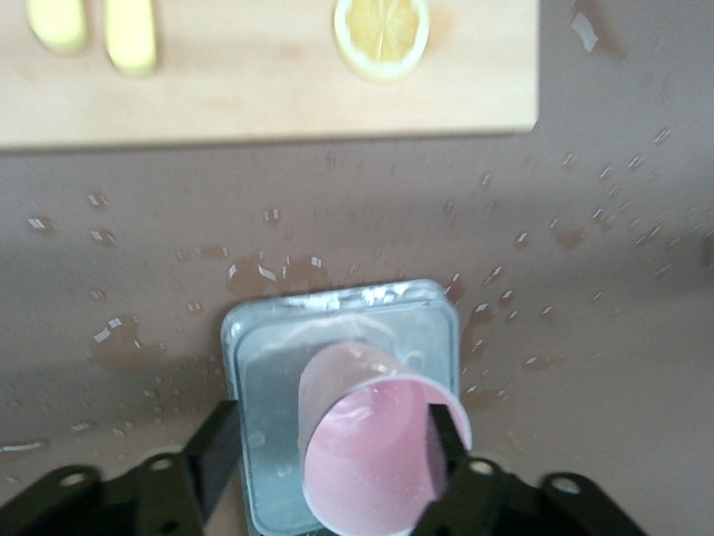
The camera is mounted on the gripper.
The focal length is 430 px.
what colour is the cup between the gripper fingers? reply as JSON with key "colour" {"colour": "pink"}
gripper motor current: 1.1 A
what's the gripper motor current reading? 1.1 A
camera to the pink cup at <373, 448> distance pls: The camera is separated from the pink cup at <373, 448> by 0.244 metres.
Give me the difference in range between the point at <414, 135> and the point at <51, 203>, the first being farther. The point at <414, 135> is more remote from the camera than the point at <51, 203> by 0.047 metres.
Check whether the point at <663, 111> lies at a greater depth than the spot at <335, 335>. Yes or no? Yes.
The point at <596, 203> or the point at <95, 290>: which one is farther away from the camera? Of the point at <596, 203> and the point at <95, 290>, the more remote from the camera is the point at <596, 203>.
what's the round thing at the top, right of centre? A cut lemon piece.
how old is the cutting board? Can't tell from the photo.
